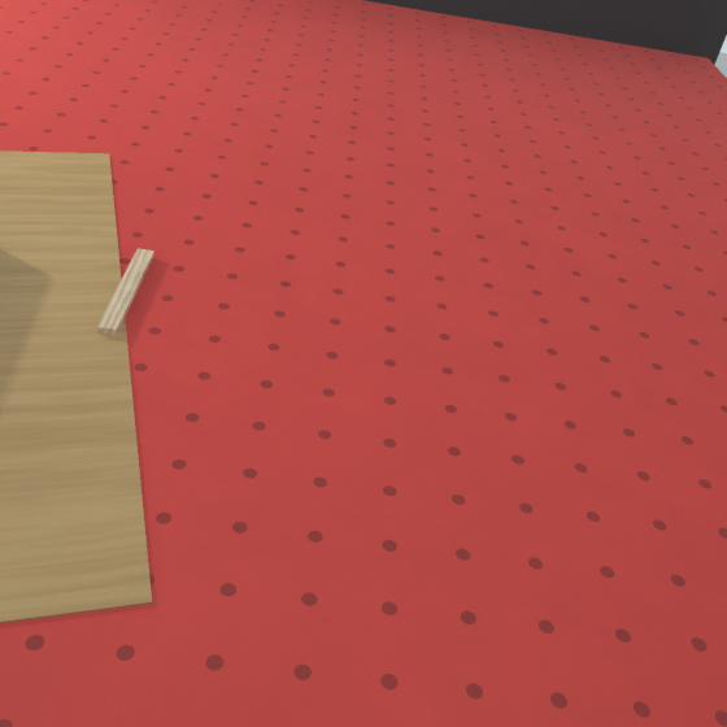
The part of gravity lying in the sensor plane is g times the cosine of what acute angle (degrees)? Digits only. 37
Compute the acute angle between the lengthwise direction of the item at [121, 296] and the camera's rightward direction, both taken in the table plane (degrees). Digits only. 87
